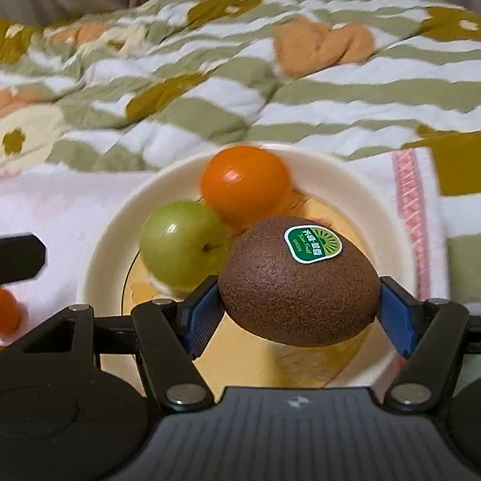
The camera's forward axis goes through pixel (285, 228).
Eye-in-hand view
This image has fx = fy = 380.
Tell me the x, y and z of the kiwi as seen from the camera, in mm, with x right, y down, z forward.

[-5, 33, 117]

With the camera at the origin and axes x right, y down, z forward, what are the coordinates of the green apple in mm?

[-61, 25, 202]

